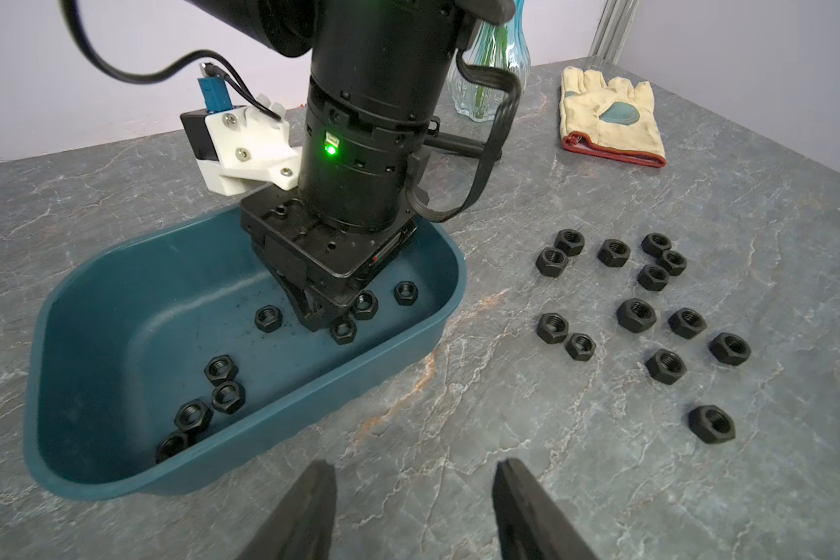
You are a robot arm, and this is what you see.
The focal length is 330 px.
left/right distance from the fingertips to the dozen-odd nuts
192 mm to the right
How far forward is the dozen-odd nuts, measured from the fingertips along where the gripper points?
approx. 177 mm
